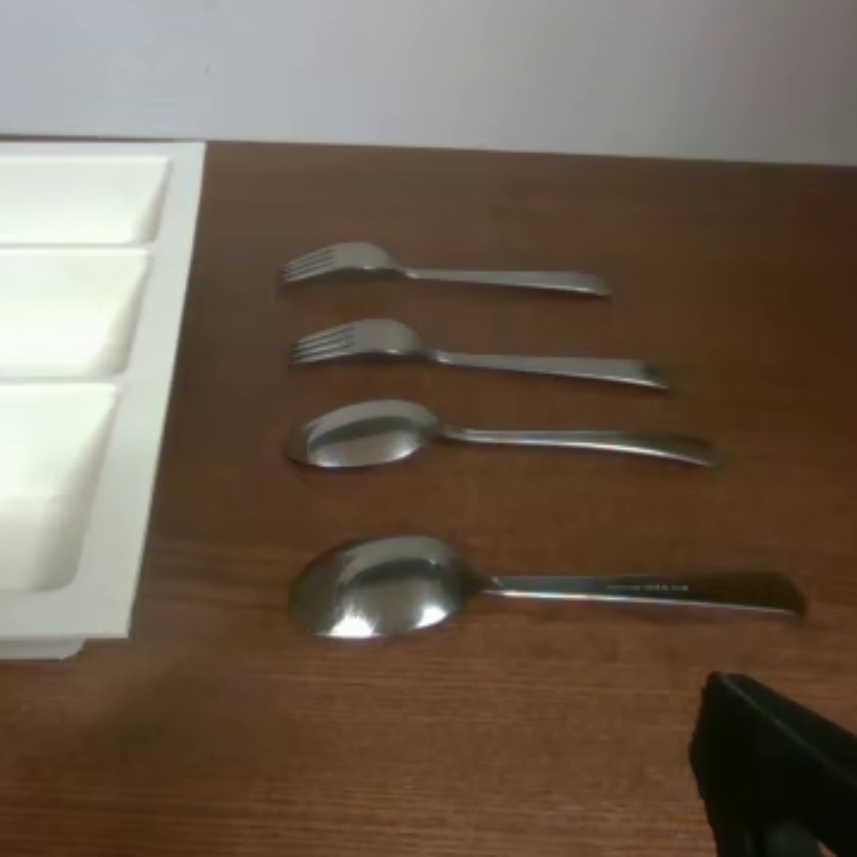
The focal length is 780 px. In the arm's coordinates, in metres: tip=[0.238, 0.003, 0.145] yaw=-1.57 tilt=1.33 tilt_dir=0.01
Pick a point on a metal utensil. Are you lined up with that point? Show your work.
Metal utensil: at (382, 586)
Going straight down, the gripper lands: below the picture
Offset right in the picture ≈ 0.016 m
Offset up in the picture ≈ 0.128 m
Picture right, in the arm's axes = (cos(yaw), sin(yaw)) = (cos(-1.57), sin(-1.57)) = (0.001, -1.000)
Picture up, in the arm's axes = (-sin(yaw), cos(yaw)) = (1.000, 0.001)
Move = offset right × picture right + offset up × picture up = 0.016 × (0.001, -1.000) + 0.128 × (1.000, 0.001) = (0.128, -0.016) m
Target = tip + move = (0.238, 0.003) + (0.128, -0.016) = (0.366, -0.013) m
Length of the move = √(0.128² + (-0.016)²) = 0.129 m
Lined up (within 0.02 m)? 0.129 ≥ 0.02, so no
